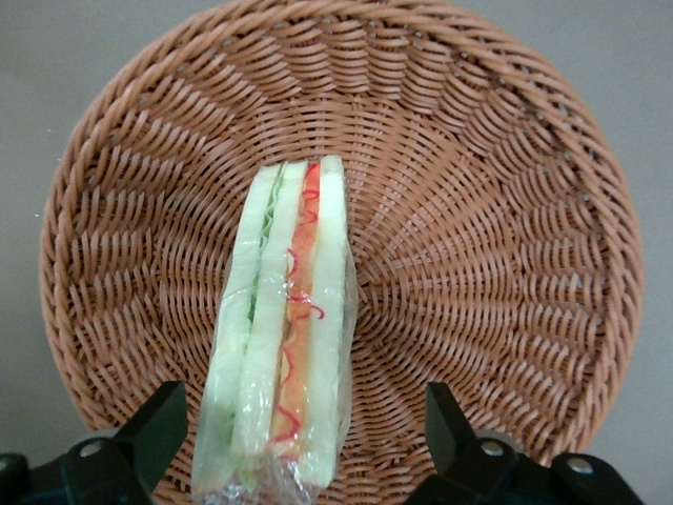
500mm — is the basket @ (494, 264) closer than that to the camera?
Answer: yes
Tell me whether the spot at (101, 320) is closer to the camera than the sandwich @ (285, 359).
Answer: no
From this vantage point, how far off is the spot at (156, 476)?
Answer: 124mm
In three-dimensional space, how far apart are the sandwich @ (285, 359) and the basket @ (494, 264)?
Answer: 139mm
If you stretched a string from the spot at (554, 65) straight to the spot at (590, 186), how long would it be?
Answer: 89mm
